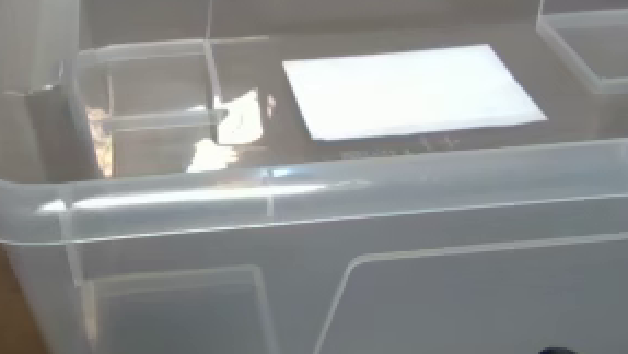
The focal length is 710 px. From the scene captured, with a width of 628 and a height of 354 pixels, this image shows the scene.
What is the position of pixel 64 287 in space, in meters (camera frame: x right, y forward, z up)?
(-0.060, 0.166, -0.027)

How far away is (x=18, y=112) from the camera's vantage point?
0.202 metres

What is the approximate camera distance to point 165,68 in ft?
1.302

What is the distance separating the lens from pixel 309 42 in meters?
0.428

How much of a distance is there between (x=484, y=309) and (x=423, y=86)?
0.668ft

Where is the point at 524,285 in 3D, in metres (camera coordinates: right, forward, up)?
(0.056, 0.212, -0.029)

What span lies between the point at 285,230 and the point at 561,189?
62 millimetres

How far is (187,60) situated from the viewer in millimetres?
406

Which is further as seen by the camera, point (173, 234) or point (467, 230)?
point (467, 230)

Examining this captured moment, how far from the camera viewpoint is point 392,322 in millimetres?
216

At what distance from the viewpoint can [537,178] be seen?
0.567 ft

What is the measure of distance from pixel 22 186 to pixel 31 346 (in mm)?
136

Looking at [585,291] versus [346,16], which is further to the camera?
[346,16]

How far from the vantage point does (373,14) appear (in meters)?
0.432

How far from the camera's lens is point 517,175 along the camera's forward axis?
0.172 meters

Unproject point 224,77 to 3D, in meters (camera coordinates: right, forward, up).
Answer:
(-0.051, 0.396, 0.056)

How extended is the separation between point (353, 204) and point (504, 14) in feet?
1.079

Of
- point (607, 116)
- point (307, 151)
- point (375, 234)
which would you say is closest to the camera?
point (375, 234)

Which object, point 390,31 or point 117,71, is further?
point 390,31

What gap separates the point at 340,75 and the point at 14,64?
22.7cm

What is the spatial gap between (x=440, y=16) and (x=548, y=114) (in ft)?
0.302

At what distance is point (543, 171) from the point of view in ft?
0.570

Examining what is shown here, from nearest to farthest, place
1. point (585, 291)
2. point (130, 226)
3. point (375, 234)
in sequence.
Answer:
1. point (130, 226)
2. point (375, 234)
3. point (585, 291)
